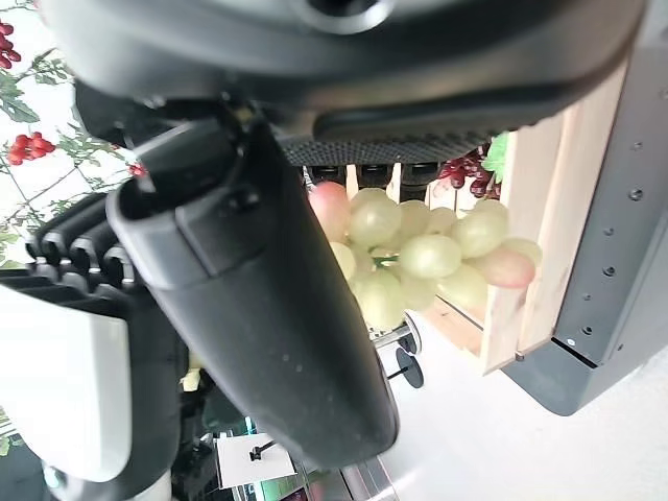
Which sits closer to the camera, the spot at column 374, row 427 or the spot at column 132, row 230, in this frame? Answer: the spot at column 132, row 230
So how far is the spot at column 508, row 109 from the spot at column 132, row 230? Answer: about 2.8 inches
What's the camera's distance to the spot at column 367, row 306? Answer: about 4.9 inches
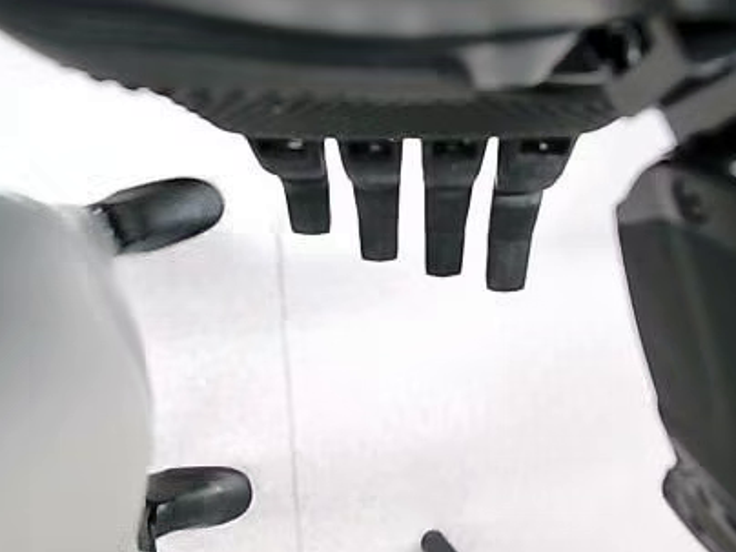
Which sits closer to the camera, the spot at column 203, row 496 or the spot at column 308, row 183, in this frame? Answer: the spot at column 308, row 183
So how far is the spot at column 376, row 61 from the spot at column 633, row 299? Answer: about 2.0 inches
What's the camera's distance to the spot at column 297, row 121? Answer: about 3.1 inches
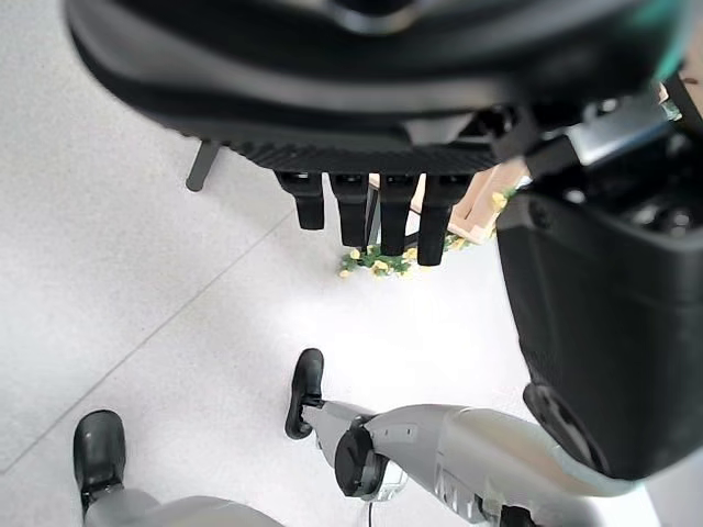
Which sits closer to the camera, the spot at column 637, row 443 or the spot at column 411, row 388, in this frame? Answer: the spot at column 637, row 443
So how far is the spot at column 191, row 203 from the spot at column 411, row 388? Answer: about 26.0 inches
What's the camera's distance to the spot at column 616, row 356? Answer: about 2.5 inches
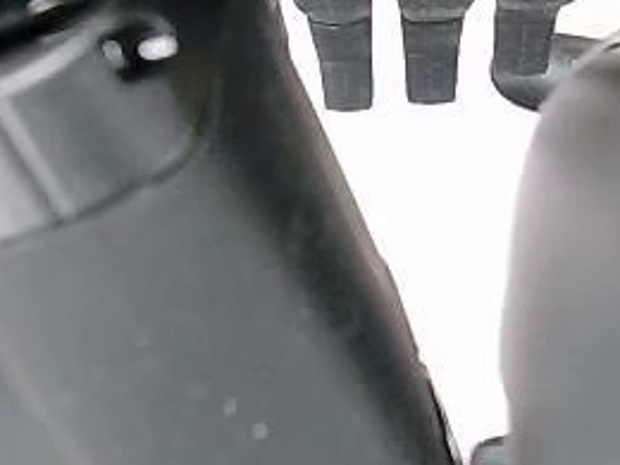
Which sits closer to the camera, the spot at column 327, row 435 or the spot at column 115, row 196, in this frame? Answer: the spot at column 115, row 196
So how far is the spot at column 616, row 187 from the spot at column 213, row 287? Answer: about 3.1 inches
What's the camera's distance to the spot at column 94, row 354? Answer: about 2.7 inches
